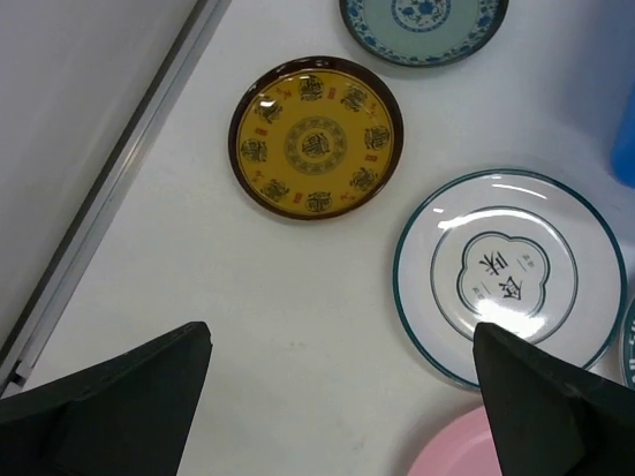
For alignment with the small yellow plate at <317, 127>, the direction of travel is left.
Distance from the fingertips to the pale blue plate at <414, 34>: 35.5 cm.
For alignment with the lettered plate at <506, 248>, the direction of travel is right.
The axial distance from the jaws to the lettered plate at <506, 248> is 17.2 cm.
